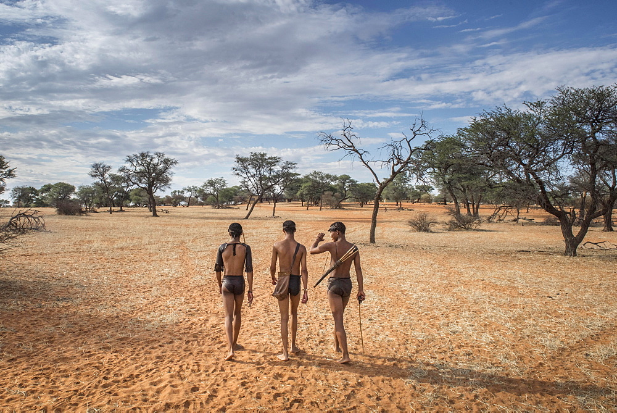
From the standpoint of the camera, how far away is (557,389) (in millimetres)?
4113

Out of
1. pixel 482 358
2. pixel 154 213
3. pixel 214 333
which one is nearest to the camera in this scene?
pixel 482 358

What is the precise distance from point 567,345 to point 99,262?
525 inches

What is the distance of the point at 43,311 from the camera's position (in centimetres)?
687

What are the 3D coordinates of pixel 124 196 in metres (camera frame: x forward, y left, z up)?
(69.31, 37.68, 2.15)

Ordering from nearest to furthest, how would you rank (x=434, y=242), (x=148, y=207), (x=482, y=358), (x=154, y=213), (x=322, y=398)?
(x=322, y=398)
(x=482, y=358)
(x=434, y=242)
(x=154, y=213)
(x=148, y=207)

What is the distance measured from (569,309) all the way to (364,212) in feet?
162

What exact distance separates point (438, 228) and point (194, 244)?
64.4 ft

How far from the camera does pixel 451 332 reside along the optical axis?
600 cm

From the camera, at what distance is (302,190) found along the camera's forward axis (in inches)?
2911

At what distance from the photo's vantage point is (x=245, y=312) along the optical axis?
23.4 ft

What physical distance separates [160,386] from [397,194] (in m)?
65.5

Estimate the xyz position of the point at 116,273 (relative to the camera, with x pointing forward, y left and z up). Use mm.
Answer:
(10453, 5950, -2082)

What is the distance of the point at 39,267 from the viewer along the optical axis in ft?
35.3

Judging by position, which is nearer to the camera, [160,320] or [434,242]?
[160,320]

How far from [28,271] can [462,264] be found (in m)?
14.2

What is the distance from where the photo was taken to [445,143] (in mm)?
15367

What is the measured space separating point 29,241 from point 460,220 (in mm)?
27074

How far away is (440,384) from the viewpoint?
4.25 meters

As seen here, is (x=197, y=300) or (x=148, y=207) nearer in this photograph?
(x=197, y=300)

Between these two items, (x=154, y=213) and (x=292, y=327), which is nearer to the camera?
(x=292, y=327)

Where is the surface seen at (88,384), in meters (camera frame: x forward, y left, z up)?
(4.18, 2.73, -2.20)

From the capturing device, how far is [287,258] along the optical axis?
475cm
